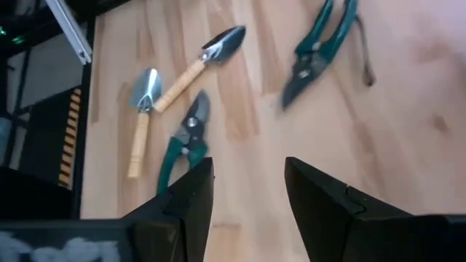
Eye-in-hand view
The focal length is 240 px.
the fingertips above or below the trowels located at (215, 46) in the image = below
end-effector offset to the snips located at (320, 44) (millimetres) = right 94, up 53 and forward 202
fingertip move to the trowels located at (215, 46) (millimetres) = left 35, up 48 and forward 258
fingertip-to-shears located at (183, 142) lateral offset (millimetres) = left 72
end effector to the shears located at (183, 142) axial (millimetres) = 177
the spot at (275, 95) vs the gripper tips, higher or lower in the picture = higher
